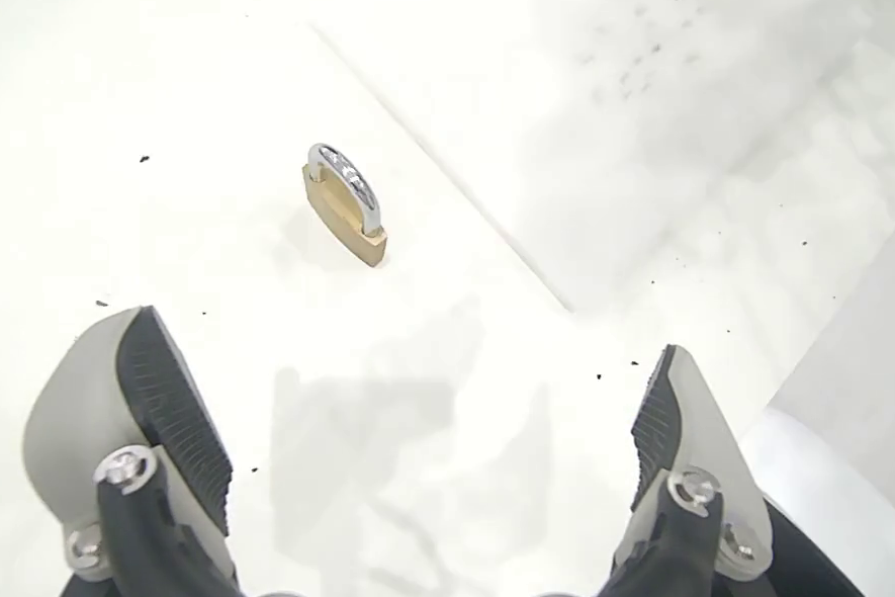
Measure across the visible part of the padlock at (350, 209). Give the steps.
Physical span ~ 5.1 cm
Endpoints: (308, 153), (384, 253)
Apparent span = sqrt((384 - 308)**2 + (253 - 153)**2) = 126 px
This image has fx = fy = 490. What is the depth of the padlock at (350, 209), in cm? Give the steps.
Distance = focal length * physical span / apparent span = 490 * 5.1 / 126 = 19.8 cm
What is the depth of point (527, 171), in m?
0.25
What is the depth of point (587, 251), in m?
0.25
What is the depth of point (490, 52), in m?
0.25
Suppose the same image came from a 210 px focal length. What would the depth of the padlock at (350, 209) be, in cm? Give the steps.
Distance = focal length * physical span / apparent span = 210 * 5.1 / 126 = 8.5 cm
